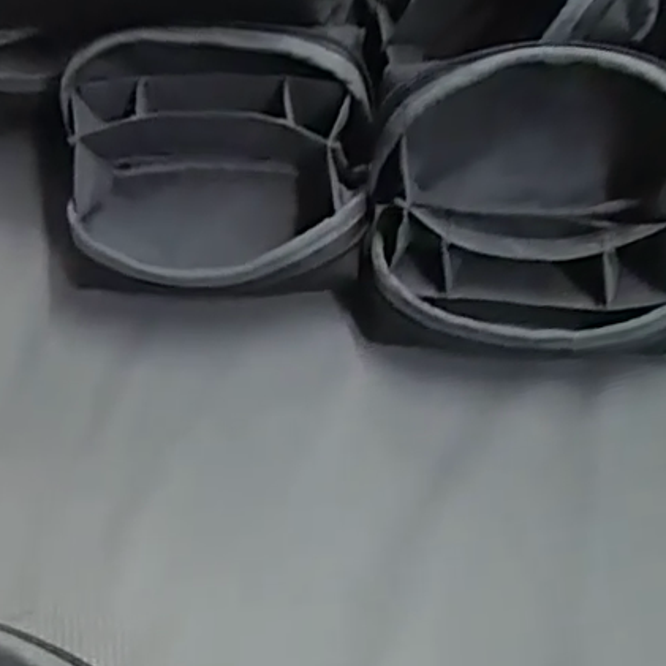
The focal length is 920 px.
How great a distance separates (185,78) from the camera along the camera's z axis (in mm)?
526

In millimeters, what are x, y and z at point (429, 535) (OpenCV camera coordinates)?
(44, 92, 413)

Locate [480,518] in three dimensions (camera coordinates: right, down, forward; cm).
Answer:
(6.7, 8.5, 41.6)

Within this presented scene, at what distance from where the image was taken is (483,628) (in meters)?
0.380

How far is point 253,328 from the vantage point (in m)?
0.511

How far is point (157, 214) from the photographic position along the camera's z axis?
56.6 centimetres

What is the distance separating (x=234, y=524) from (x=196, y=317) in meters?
0.144

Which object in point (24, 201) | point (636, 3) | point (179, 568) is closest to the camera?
point (179, 568)

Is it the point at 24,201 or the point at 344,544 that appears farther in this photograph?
the point at 24,201

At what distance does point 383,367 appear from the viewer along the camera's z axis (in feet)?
1.599

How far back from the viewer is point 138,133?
1.724 feet

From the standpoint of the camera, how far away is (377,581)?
399 mm

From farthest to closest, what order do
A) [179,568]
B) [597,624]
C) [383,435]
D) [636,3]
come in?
[636,3]
[383,435]
[179,568]
[597,624]

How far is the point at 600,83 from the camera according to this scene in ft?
1.443

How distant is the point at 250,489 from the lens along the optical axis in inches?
17.09

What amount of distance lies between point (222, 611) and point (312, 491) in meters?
0.070

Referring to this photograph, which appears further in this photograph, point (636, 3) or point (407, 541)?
point (636, 3)

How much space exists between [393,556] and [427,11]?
1.133 feet

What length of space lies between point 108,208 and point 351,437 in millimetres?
215

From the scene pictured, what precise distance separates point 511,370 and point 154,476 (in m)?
0.189

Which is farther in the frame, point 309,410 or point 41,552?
point 309,410

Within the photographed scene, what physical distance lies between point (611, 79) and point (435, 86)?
82 millimetres

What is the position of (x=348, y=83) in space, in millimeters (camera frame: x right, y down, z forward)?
(9, -132, 497)
